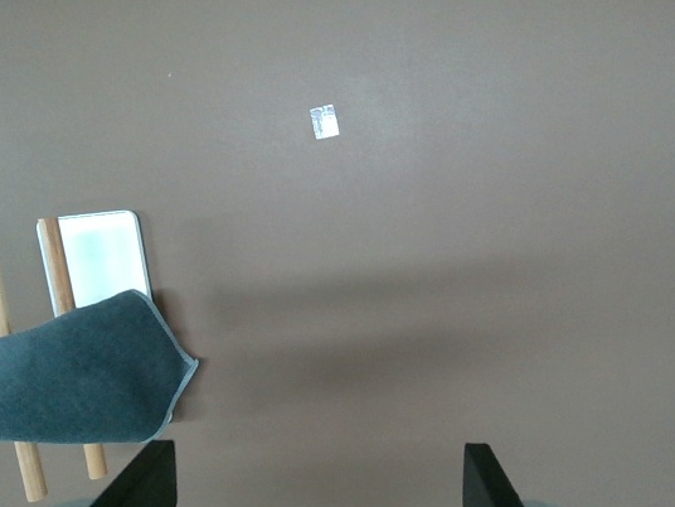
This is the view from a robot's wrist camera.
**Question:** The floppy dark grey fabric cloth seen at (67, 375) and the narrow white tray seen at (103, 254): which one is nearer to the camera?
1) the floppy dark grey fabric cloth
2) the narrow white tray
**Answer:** 1

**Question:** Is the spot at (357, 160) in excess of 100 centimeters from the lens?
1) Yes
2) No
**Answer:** 2

